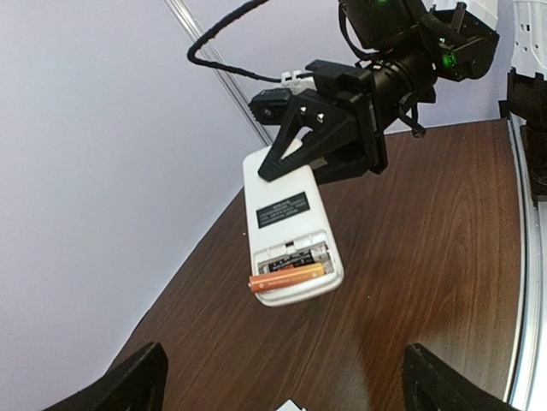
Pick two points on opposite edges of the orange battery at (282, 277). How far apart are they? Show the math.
Physical span ≈ 4.3 cm
Edge pixels: (250, 286), (323, 267)
Span in the image = √((323 − 250)² + (286 − 267)²) = 75 px
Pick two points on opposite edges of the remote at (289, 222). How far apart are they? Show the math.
Physical span ≈ 5.3 cm
Edge pixels: (247, 234), (325, 212)
Span in the image = √((325 − 247)² + (234 − 212)²) = 81 px
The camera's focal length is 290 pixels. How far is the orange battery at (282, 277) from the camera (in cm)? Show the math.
Distance = focal length × physical span ÷ span in the image = 290 × 4.3 ÷ 75 = 16.6 cm
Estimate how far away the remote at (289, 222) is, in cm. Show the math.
Distance = focal length × physical span ÷ span in the image = 290 × 5.3 ÷ 81 = 19.0 cm
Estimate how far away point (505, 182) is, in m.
0.35
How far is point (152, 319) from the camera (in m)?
0.59
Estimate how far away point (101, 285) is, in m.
0.57
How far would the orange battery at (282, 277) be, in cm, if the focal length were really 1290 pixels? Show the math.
Distance = focal length × physical span ÷ span in the image = 1290 × 4.3 ÷ 75 = 74.0 cm
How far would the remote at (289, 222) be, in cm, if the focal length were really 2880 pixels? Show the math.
Distance = focal length × physical span ÷ span in the image = 2880 × 5.3 ÷ 81 = 188.4 cm
